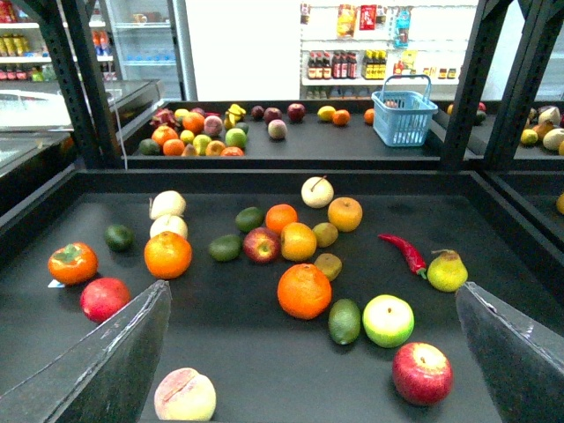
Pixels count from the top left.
Q1. If the gripper traveled in a straight line from the camera to each object, which trip would be longer, the red apple at column 421, row 370 or the lemon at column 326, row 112?
1) the red apple
2) the lemon
A1. 2)

Q2. Would nudging the large orange at column 304, row 288 rightward in the camera's view give it more room from the green apple at column 389, row 321?
1) yes
2) no
A2. 2)

Q3. If the large orange at column 304, row 288 and the green apple at column 389, row 321 got mixed up and traded places, where would the large orange at column 304, row 288 sit relative to the green apple at column 389, row 321 afterward, right or left?
1) left
2) right
A3. 2)

Q4. If a sensor reports each object's distance from the lens in meters, which reading would be higher, the lemon or the large orange at column 304, row 288?
1) the lemon
2) the large orange
A4. 1)

